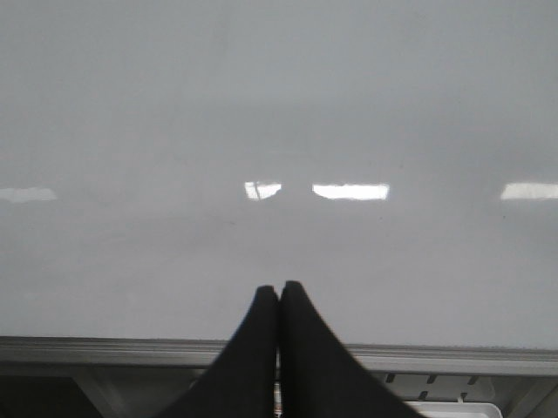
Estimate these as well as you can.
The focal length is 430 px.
Query: which one closer to camera, the point at (303, 380) or the point at (136, 62)? Answer in JSON.
Result: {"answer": "point at (303, 380)"}
Query: In the actual world, the point at (385, 22) is how far from the point at (397, 65), in millimetres? Answer in JSON.
Result: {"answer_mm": 29}
Query: Camera distance of the point at (385, 22), in millimetres? Answer in JSON.
Result: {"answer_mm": 281}
Query: Please tell me the depth of the point at (500, 146) as seen from the camera. Give it in millimetres. Answer in JSON.
Result: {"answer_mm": 293}
Query: For this image, determine the depth of the point at (212, 270). Give it in millimetres. Answer in JSON.
Result: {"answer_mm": 309}
Query: Can you tell how far the point at (397, 65) is from the camera, in millimetres? Answer in JSON.
Result: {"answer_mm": 285}
Query: What's the spatial distance between the point at (500, 146) and the point at (136, 62), in millimetres? Answer in JSON.
Result: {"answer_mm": 252}
